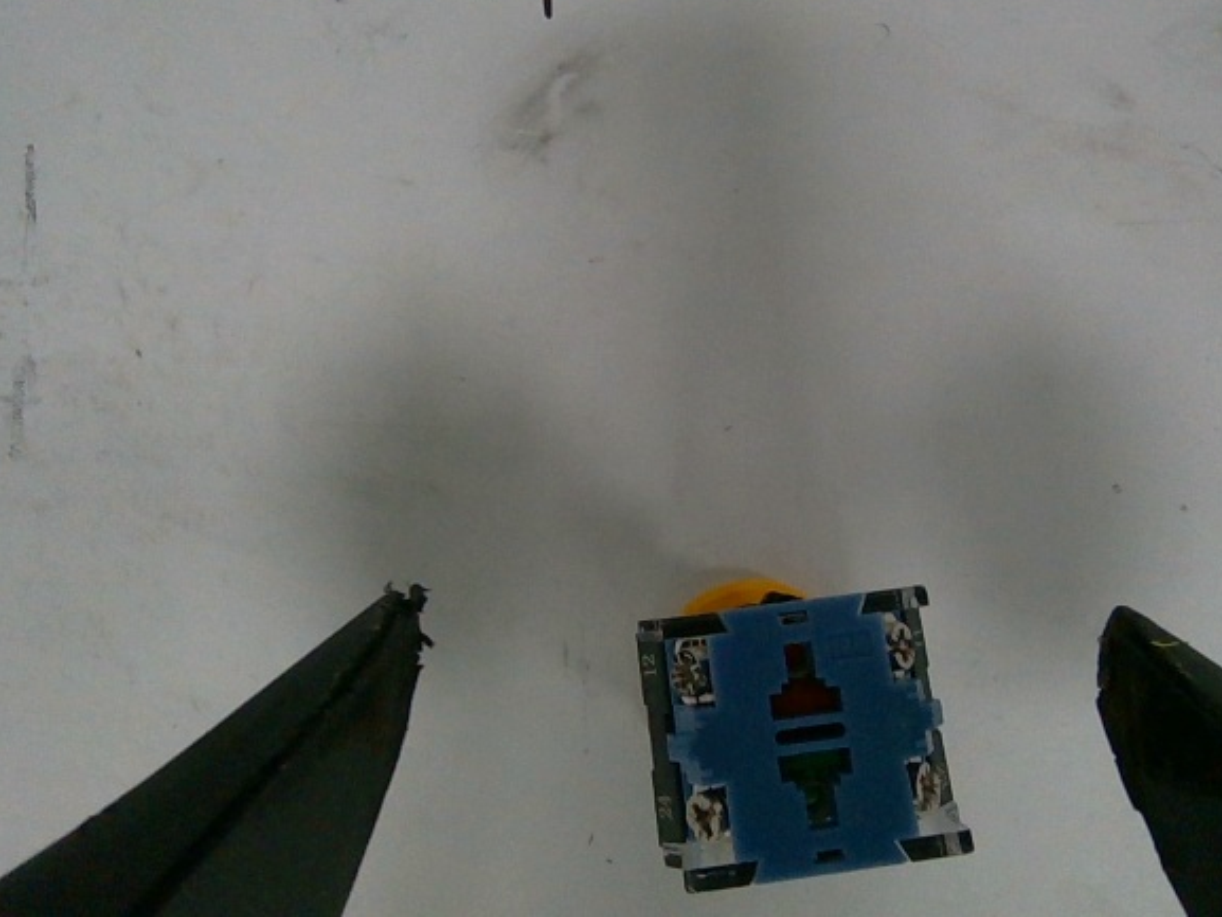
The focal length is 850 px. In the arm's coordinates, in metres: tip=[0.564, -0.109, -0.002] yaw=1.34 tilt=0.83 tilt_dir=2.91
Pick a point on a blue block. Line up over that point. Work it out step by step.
Blue block: at (799, 738)
Spot straight below the gripper: (746, 597)
Offset right in the image ≈ 0.007 m
Offset up in the image ≈ -0.016 m
Image right, in the arm's axes = (cos(yaw), sin(yaw)) = (cos(1.34), sin(1.34)) = (0.229, 0.973)
Image up, in the arm's axes = (-sin(yaw), cos(yaw)) = (-0.973, 0.229)
Move = offset right × image right + offset up × image up = 0.007 × (0.229, 0.973) + (-0.016) × (-0.973, 0.229) = (0.017, 0.003) m
Goal = tip + move = (0.564, -0.109) + (0.017, 0.003) = (0.581, -0.106) m
Distance to move = √(0.017² + 0.003²) = 0.017 m
Lined up already (within 0.02 m)? 0.017 < 0.02, so yes
